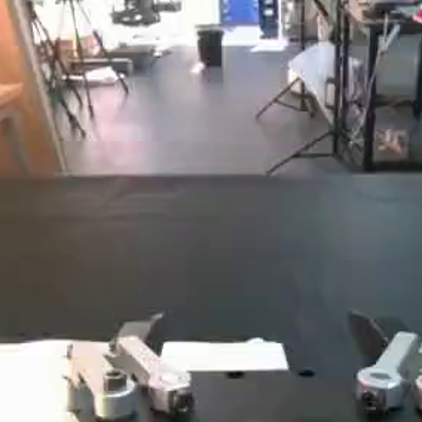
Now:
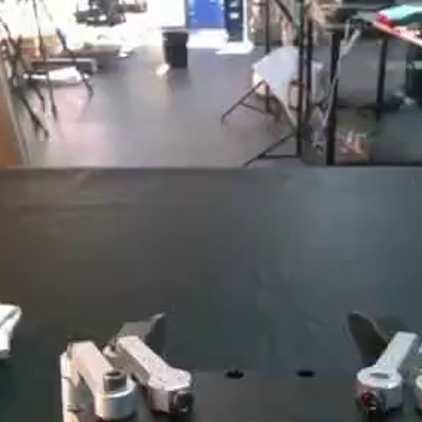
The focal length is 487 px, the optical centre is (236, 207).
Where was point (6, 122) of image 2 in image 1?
[44, 125]
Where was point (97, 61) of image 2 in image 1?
[132, 61]
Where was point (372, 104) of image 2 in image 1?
[411, 100]
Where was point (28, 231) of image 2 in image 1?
[63, 242]
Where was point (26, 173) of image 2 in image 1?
[61, 181]
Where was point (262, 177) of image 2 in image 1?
[294, 185]
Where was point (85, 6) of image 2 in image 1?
[121, 6]
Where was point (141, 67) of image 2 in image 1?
[176, 66]
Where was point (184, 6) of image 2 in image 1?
[219, 4]
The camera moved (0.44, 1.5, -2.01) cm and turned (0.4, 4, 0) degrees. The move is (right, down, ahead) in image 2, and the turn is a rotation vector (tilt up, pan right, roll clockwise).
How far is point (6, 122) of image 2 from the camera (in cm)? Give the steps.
Same point in image 1: (44, 125)
Lens distortion: small
With the camera's turn undone = (44, 125) rotated by (-0.4, -4, 0) degrees = (4, 126)
Disparity in y = 126 − 122 = 4 px, too small to triangulate
Estimated depth ≈ 113.5 cm
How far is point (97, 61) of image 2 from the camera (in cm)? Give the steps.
Same point in image 1: (132, 61)
Lens distortion: small
With the camera's turn undone = (132, 61) rotated by (-0.4, -4, 0) degrees = (96, 62)
Disparity in x = 96 − 97 = -1 px, too small to triangulate
Estimated depth ≈ 547.8 cm
